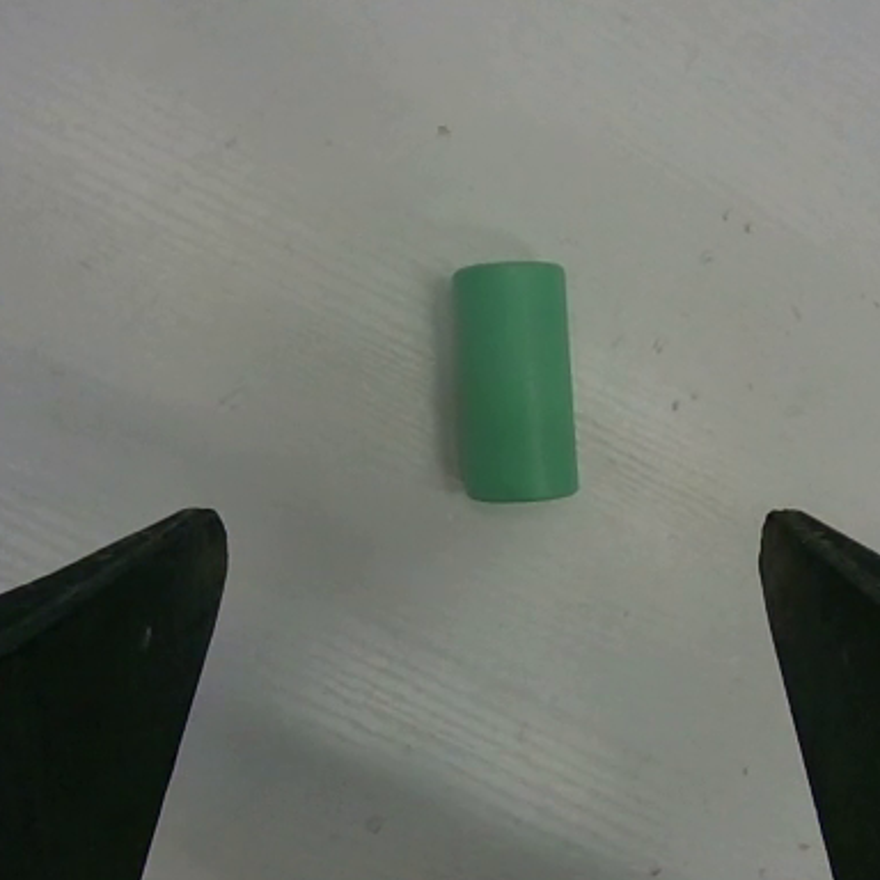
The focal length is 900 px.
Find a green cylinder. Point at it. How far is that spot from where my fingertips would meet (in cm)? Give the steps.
Where the fingertips would meet: at (483, 574), depth ≈ 14.8 cm
Green cylinder: at (514, 379), depth ≈ 22.3 cm
Ahead = object depth − fingertip depth = 22.3 − 14.8 = 7.5 cm
Right of the fingertips ≈ 0.4 cm
Down from the fingertips ≈ -3.6 cm
Total distance = √(ahead² + right² + down²) = √(7.5² + 0.4² + (-3.6)²) = 8.3 cm
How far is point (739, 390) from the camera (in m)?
0.269
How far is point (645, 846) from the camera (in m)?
0.270
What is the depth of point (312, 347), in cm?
23.4
